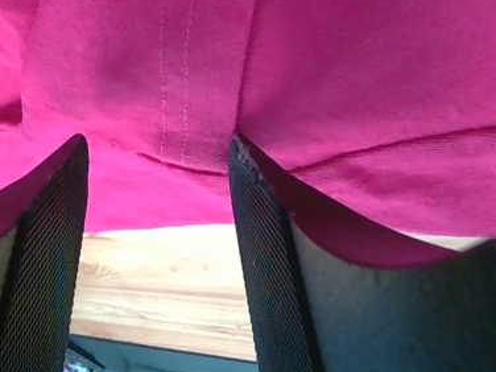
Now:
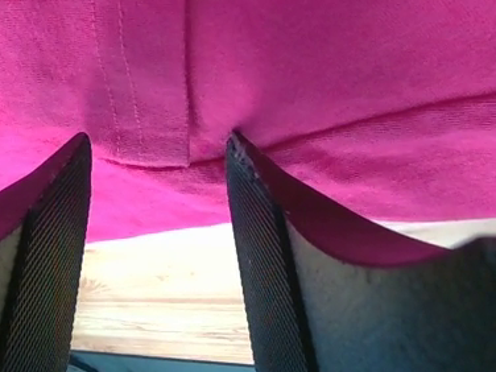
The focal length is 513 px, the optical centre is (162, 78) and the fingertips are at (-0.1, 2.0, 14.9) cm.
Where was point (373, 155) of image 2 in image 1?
[411, 172]
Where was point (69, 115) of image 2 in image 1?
[120, 110]
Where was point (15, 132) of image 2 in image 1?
[65, 120]
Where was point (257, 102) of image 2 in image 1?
[308, 117]
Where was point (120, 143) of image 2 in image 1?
[165, 142]
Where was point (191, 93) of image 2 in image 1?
[242, 104]
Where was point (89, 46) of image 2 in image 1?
[153, 48]
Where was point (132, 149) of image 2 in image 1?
[176, 150]
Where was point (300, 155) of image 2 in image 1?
[340, 171]
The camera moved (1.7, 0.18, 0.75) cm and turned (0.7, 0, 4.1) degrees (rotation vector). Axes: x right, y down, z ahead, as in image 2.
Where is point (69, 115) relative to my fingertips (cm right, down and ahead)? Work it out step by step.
Match in image 1: (120, 110)
Lens distortion: small
With the camera's turn undone = (120, 110) rotated by (-0.7, 0, -4.1) degrees = (123, 119)
Parallax in x = 123 - 69 = 54 px
Pixels from centre = 123 - 162 = -39 px
Depth = (focal length * move right - pixels from centre * move ahead) / parallax = (513 * 1.7 - (-39) * 0.75) / 54 = (872.1 - (-29.25)) / 54 = 901.35 / 54 = 16.7 cm
Right of the camera = (x - centre x) * depth / focal length = (69 - 162) * 16.7 / 513 = -3.0 cm
Down from the camera = (y - centre y) * depth / focal length = (115 - 78) * 16.7 / 513 = 1.2 cm
Offset = (right, down, depth) - fingertips = (-3.0, 1.2, 16.7) - (-0.1, 2.0, 14.9) = (-2.9, -0.8, 1.8) cm
Would the fingertips close on that exact spot? no
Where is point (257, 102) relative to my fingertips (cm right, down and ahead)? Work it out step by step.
Match in image 1: (308, 117)
Lens distortion: small
With the camera's turn undone = (308, 117) rotated by (-0.7, 0, -4.1) degrees = (311, 113)
Parallax in x = 311 - 257 = 54 px
Pixels from centre = 311 - 162 = 149 px
Depth = (focal length * move right - pixels from centre * move ahead) / parallax = (513 * 1.7 - 149 * 0.75) / 54 = (872.1 - 111.75) / 54 = 760.35 / 54 = 14.1 cm
Right of the camera = (x - centre x) * depth / focal length = (257 - 162) * 14.1 / 513 = 2.6 cm
Down from the camera = (y - centre y) * depth / focal length = (102 - 78) * 14.1 / 513 = 0.7 cm
Offset = (right, down, depth) - fingertips = (2.6, 0.7, 14.1) - (-0.1, 2.0, 14.9) = (2.7, -1.3, -0.8) cm
Would the fingertips close on that exact spot? maybe
